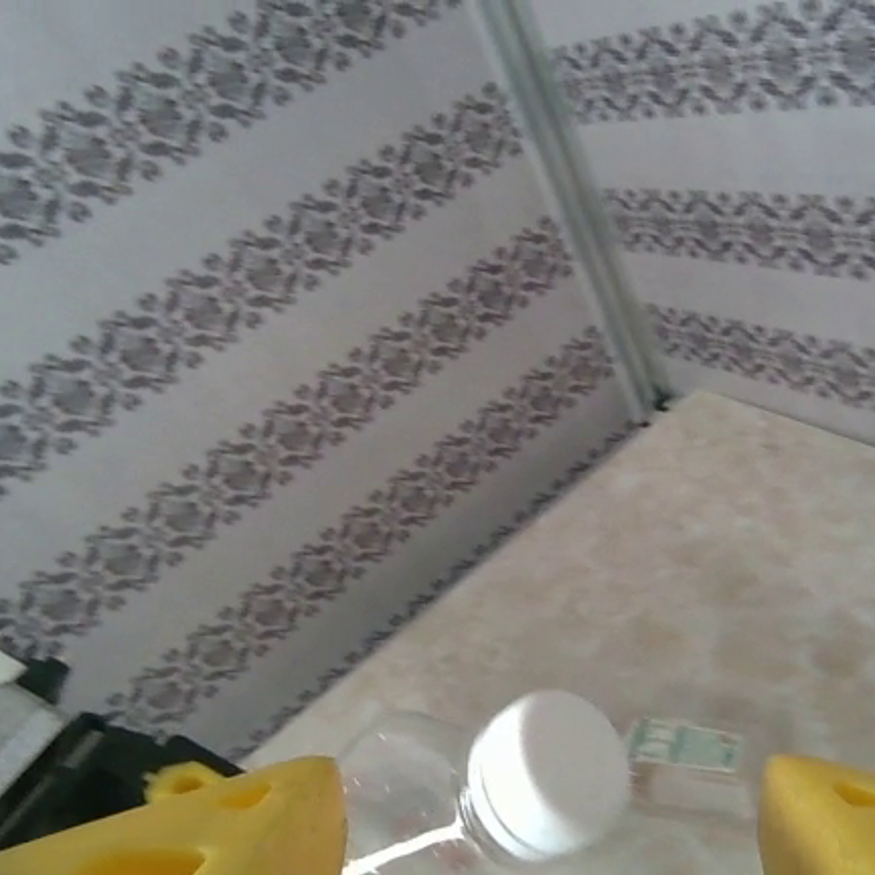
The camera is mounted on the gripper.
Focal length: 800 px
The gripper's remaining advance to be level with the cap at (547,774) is 5.0 cm.
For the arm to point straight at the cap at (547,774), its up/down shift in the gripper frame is 4.7 cm down.
